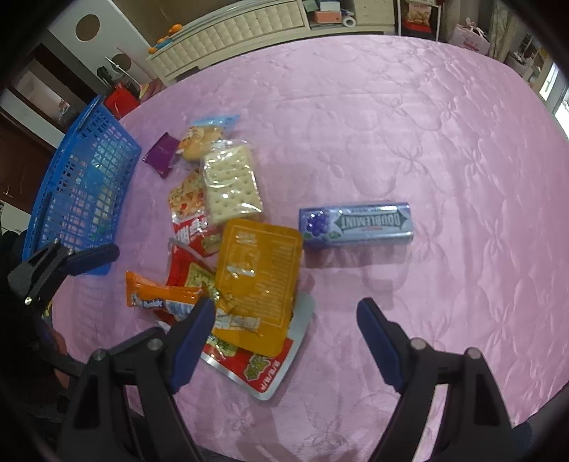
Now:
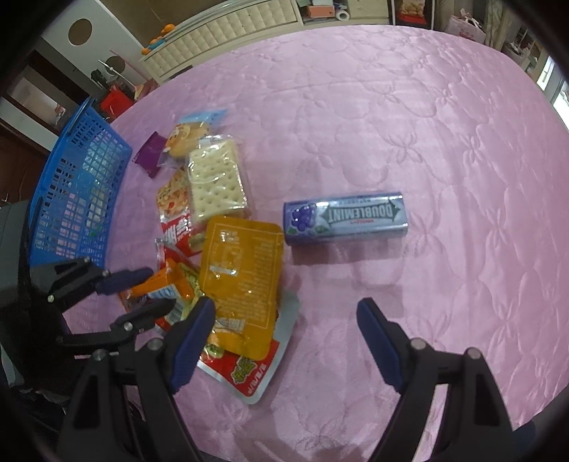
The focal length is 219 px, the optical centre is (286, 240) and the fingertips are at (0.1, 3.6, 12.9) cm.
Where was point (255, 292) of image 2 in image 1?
[271, 292]
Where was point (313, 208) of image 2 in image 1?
[327, 215]
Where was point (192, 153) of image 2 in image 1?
[207, 156]
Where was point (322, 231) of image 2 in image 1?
[335, 237]
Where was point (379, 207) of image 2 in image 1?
[388, 216]
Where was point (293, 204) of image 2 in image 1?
[309, 210]
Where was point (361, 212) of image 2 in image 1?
[371, 220]
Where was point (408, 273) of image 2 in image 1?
[411, 278]
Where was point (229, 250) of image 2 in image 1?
[247, 251]
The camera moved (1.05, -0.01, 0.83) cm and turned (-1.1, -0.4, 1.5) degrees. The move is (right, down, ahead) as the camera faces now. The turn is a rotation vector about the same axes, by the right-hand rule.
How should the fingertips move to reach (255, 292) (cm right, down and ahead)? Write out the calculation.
Match in image 1: (271, 292)
Lens distortion: small
Corrected for the turn = (271, 292) rotated by (1.1, 0.4, -1.5) degrees = (274, 288)
Parallax in x = 274 - 255 = 19 px
Pixels from centre = 274 - 286 = -12 px
Depth = (focal length · move right - pixels from centre · move ahead) / parallax = (219 · 1.05 - (-12) · 0.83) / 19 = (229.95 - (-9.96)) / 19 = 239.91 / 19 = 12.6 cm
Right of the camera = (x - centre x) · depth / focal length = (255 - 286) · 12.6 / 219 = -1.8 cm
Down from the camera = (y - centre y) · depth / focal length = (292 - 240) · 12.6 / 219 = 3.0 cm
Offset = (right, down, depth) - fingertips = (-1.8, 3.0, 12.6) - (0.1, 3.6, 12.9) = (-1.9, -0.6, -0.3) cm
Between the fingers? yes
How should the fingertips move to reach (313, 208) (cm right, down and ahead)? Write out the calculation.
Match in image 1: (327, 215)
Lens distortion: small
Corrected for the turn = (327, 215) rotated by (1.1, 0.4, -1.5) degrees = (328, 210)
Parallax in x = 328 - 313 = 15 px
Pixels from centre = 328 - 286 = 42 px
Depth = (focal length · move right - pixels from centre · move ahead) / parallax = (219 · 1.05 - 42 · 0.83) / 15 = (229.95 - 34.86) / 15 = 195.09 / 15 = 13.0 cm
Right of the camera = (x - centre x) · depth / focal length = (313 - 286) · 13.0 / 219 = 1.6 cm
Down from the camera = (y - centre y) · depth / focal length = (208 - 240) · 13.0 / 219 = -1.9 cm
Offset = (right, down, depth) - fingertips = (1.6, -1.9, 13.0) - (0.1, 3.6, 12.9) = (1.5, -5.5, 0.1) cm
Between the fingers? no
